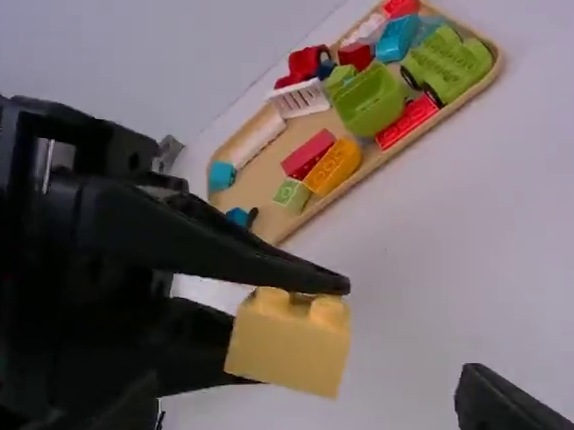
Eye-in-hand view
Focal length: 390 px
If motion from the light green block near (291, 196)'s position to the red brick near (407, 120)'s position continued one more equal step, would it end up to the right or left of the red brick near (407, 120)?
(A) right (B) left
=> A
If this photo were flipped horizontally, left to right, would the red brick near (407, 120) be on the left or right side of the light green block near (291, 196)?
(A) right (B) left
=> B
